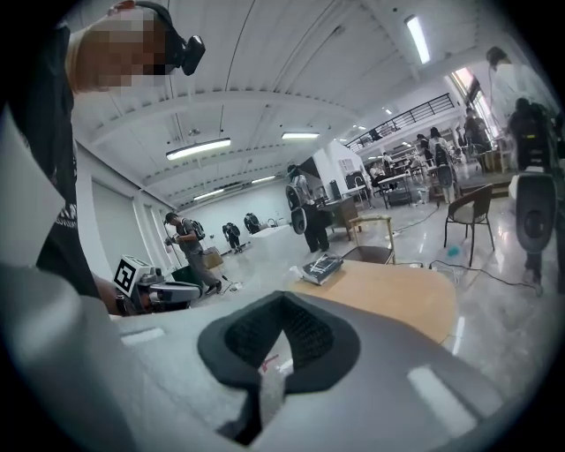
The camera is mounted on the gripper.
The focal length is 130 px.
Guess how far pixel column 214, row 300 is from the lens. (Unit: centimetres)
Looks like 191.6 centimetres.

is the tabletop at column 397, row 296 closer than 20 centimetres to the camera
no

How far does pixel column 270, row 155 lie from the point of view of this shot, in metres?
Maybe 4.288 metres.

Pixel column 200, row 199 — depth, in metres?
That's 4.550 metres.

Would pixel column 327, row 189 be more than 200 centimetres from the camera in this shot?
yes

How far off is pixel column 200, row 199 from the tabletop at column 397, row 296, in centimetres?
It comes to 565.8 centimetres.

